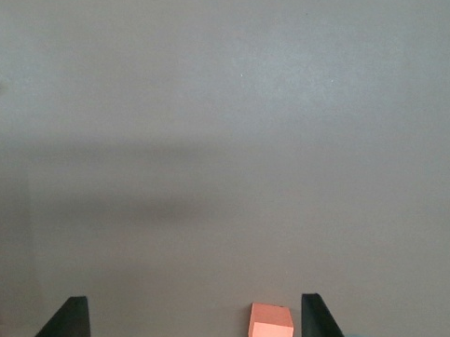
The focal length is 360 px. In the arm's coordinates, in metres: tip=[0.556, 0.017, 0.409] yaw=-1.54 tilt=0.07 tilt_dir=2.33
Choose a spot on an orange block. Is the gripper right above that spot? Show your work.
Orange block: at (270, 324)
Going straight down, the gripper lands at: (223, 164)
Offset right in the image ≈ 0.072 m
Offset up in the image ≈ -0.243 m
Image right, in the arm's axes = (cos(yaw), sin(yaw)) = (cos(-1.54), sin(-1.54)) = (0.031, -1.000)
Image up, in the arm's axes = (-sin(yaw), cos(yaw)) = (1.000, 0.031)
Move = offset right * image right + offset up * image up = 0.072 * (0.031, -1.000) + (-0.243) * (1.000, 0.031) = (-0.241, -0.080) m
New position = tip + move = (0.556, 0.017) + (-0.241, -0.080) = (0.315, -0.063) m
Length of the move = sqrt((-0.241)^2 + (-0.080)^2) = 0.254 m
Lined up (within 0.02 m)? 0.254 >= 0.02, so no
